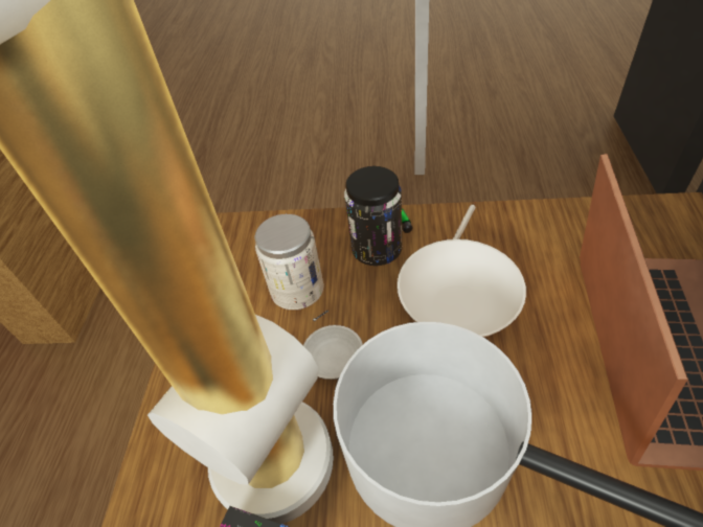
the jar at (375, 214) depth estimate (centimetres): 71
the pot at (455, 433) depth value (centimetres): 61
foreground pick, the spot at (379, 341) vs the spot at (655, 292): spot at (655, 292)
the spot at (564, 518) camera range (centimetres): 54
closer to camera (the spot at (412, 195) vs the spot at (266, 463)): spot at (266, 463)
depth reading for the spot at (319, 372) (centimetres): 68
